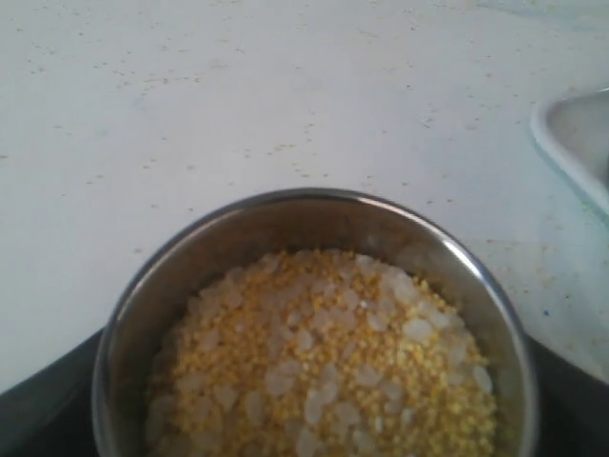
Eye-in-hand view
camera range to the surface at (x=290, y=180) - 20.4 cm
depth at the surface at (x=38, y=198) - 19.5 cm
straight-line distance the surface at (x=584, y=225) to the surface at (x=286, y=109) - 14.3 cm
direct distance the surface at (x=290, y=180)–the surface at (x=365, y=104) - 6.9 cm
